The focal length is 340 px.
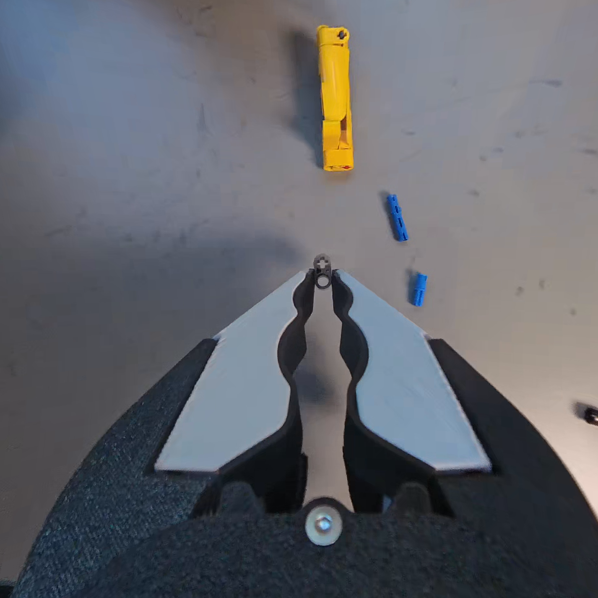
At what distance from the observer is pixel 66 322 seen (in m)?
0.182

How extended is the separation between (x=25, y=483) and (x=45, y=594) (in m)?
0.161

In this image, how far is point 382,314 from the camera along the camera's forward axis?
0.341ft

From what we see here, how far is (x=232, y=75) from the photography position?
193 mm

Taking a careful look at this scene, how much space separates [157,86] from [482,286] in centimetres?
20.5

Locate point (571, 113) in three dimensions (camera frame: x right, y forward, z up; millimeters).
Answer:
(144, 169, 98)

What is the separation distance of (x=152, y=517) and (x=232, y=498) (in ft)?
0.042

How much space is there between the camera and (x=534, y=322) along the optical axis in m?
0.156

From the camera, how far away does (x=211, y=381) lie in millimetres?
83

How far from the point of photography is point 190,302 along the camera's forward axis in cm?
17.7

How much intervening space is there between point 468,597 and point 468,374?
4.8cm

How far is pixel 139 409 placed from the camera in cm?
7.7

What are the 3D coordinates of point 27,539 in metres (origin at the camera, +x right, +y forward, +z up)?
(-0.126, 0.167, -0.113)

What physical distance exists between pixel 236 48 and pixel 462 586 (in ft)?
0.789

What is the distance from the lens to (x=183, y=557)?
4.9 cm

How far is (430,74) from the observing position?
0.181 meters

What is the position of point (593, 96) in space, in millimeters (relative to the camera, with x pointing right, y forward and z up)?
(157, 169, 107)
